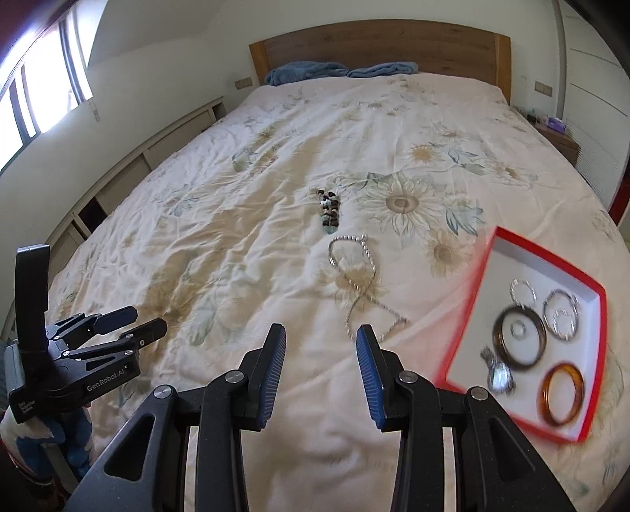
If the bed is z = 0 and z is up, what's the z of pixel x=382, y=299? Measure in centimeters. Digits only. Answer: 0.0
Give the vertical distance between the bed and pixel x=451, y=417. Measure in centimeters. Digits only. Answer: 15.2
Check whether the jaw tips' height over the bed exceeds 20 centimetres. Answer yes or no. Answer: no
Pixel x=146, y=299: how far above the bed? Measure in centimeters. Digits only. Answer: 2.6
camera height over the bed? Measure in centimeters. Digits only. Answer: 23.4
